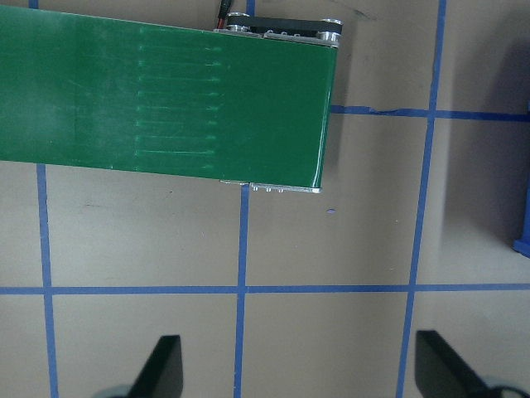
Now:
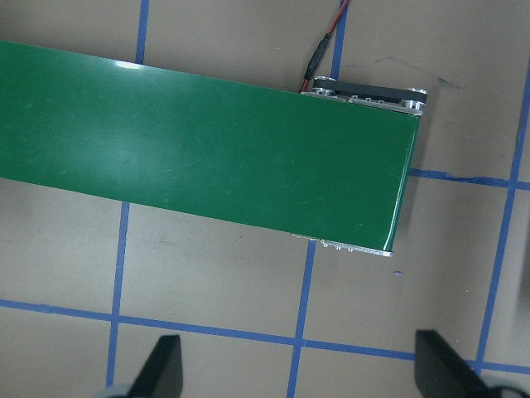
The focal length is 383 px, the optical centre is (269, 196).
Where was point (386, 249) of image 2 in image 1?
[315, 185]
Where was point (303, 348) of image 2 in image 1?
[247, 295]
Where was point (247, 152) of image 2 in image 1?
[163, 98]
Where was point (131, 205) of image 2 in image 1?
[47, 168]
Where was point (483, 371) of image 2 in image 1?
[416, 293]
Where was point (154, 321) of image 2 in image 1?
[90, 288]
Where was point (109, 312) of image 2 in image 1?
[40, 285]
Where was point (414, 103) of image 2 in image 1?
[330, 34]
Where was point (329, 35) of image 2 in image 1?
out of view
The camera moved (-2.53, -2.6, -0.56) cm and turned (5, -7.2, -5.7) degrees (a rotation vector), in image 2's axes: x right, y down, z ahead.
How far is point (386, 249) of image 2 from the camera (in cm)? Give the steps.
In image 1: (315, 185)
Lens distortion: small
With the camera's turn undone = (315, 185) rotated by (-5, 7.2, 5.7) degrees = (364, 226)
Parallax in y = 226 − 249 = -23 px
Pixels from centre = 226 − 196 = 30 px
Depth = (focal length × move down − pixels from centre × move ahead) / parallax = (383 × (-2.6) − 30 × (-0.56)) / (-23) = (-995.8 − (-16.8)) / (-23) = -979 / (-23) = 42.6 cm
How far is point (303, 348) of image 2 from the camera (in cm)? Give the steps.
In image 1: (247, 295)
Lens distortion: small
With the camera's turn undone = (247, 295) rotated by (-5, 7.2, 5.7) degrees = (284, 331)
Parallax in x = 284 − 303 = -19 px
Pixels from centre = 284 − 269 = 15 px
Depth = (focal length × move right − pixels from centre × move ahead) / parallax = (383 × (-2.53) − 15 × (-0.56)) / (-19) = (-968.99 − (-8.4)) / (-19) = -960.59 / (-19) = 50.6 cm
